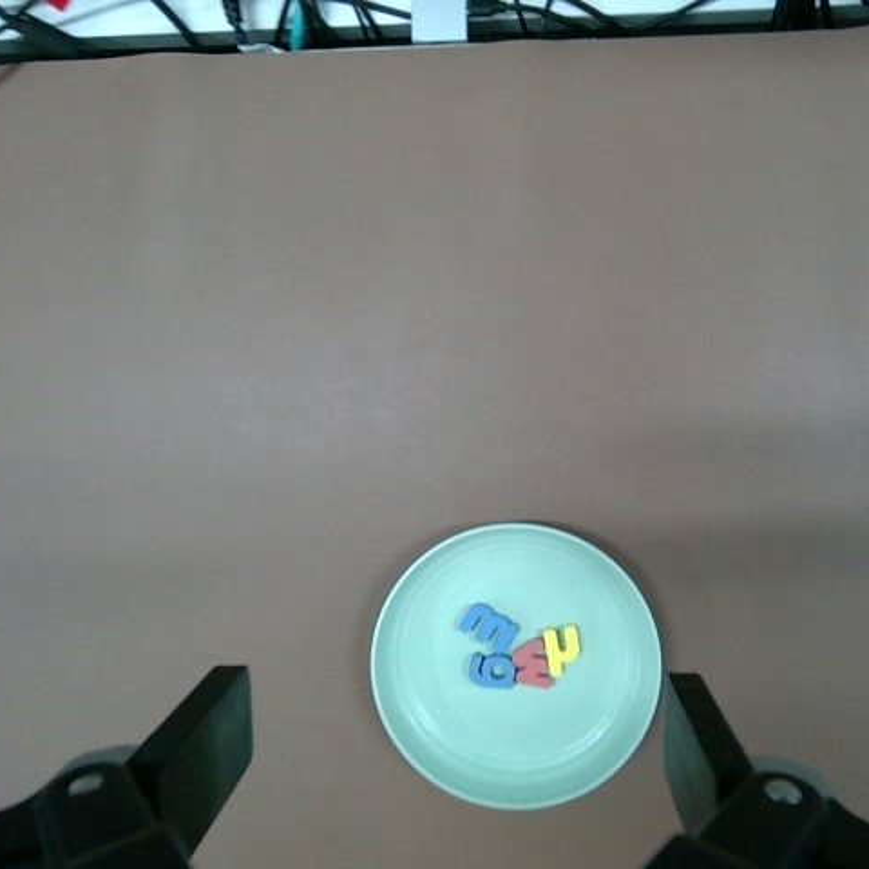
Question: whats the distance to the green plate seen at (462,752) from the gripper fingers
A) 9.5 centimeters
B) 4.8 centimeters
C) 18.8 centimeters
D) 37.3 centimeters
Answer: D) 37.3 centimeters

